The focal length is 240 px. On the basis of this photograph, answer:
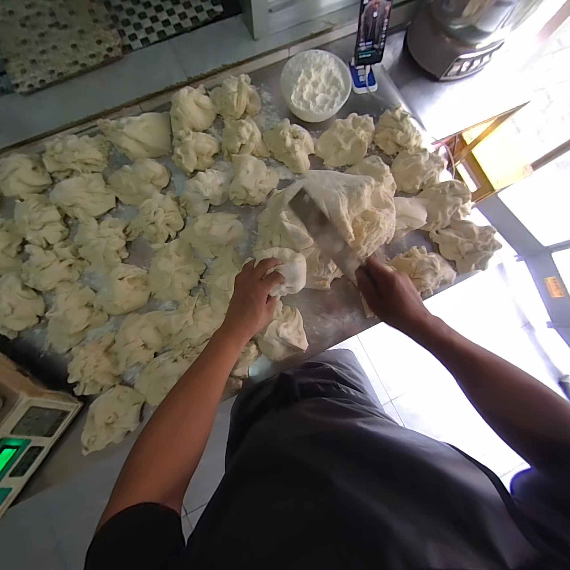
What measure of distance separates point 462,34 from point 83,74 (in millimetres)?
1003

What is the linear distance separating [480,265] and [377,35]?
0.638m

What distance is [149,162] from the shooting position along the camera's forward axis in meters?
0.605

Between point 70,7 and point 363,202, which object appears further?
point 70,7

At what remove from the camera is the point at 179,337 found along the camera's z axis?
56.5cm

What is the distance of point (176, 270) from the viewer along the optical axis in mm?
590

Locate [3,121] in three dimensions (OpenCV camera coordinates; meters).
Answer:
(-0.716, -0.416, 0.619)

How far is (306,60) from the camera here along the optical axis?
60.2cm

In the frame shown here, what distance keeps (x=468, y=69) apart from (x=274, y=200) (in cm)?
74.2

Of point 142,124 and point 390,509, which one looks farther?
point 142,124

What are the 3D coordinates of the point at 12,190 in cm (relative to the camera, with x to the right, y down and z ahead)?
(-66.0, -22.8, 59.0)

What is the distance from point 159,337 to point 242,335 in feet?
1.052

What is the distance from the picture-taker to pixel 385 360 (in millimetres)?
1341

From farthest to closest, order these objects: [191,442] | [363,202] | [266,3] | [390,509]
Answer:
[266,3] → [363,202] → [191,442] → [390,509]

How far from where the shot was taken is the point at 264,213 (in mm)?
548

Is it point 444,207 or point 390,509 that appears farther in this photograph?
point 444,207

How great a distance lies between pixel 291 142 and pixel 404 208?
0.328 metres

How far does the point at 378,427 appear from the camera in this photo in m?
0.292

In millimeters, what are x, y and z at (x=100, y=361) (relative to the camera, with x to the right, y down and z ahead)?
(-416, 172, 550)

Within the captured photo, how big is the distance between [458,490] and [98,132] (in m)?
0.962

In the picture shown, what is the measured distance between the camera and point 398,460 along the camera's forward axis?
0.774 feet

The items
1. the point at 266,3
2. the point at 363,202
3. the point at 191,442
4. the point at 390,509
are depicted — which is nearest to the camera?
the point at 390,509

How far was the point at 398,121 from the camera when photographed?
2.044 feet
